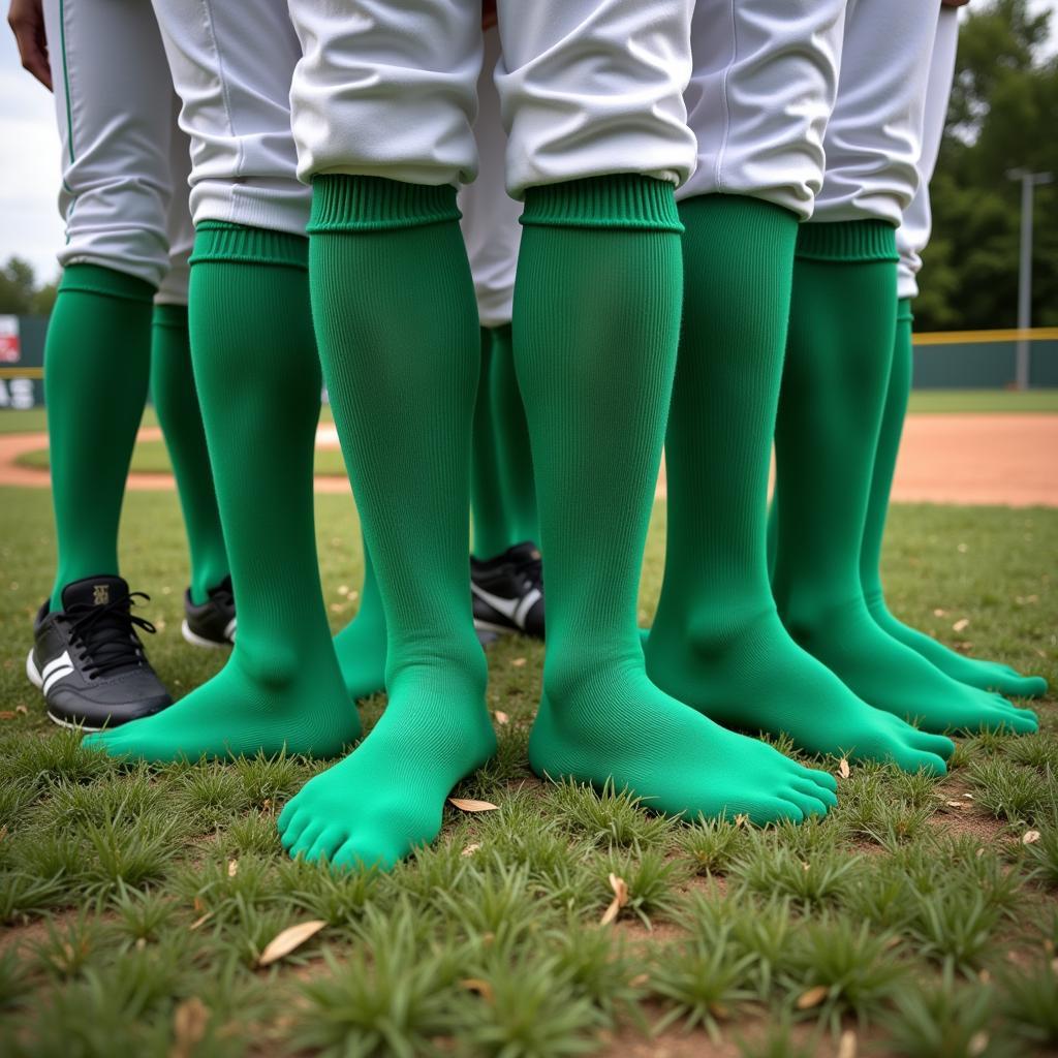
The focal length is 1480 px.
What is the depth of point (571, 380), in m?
0.98
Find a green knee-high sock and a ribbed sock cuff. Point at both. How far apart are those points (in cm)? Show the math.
Green knee-high sock: at (401, 503), depth ≈ 101.3 cm
Ribbed sock cuff: at (604, 205), depth ≈ 96.6 cm
Difference across the image ≈ 23.8 cm
Depth difference = 101.3 - 96.6 = 4.7 cm
Straight-line distance = √(difference across the image² + depth difference²) = √(23.8² + 4.7²) = 24.3 cm
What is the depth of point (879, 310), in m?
1.21
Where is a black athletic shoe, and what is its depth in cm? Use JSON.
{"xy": [94, 657], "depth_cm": 124.2}
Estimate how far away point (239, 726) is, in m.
1.11
